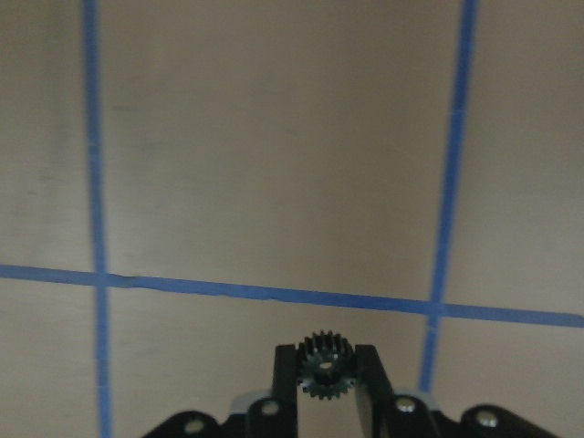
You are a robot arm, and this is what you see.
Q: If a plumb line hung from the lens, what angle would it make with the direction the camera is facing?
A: 12°
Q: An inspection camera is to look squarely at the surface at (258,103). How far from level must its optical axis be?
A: 90°
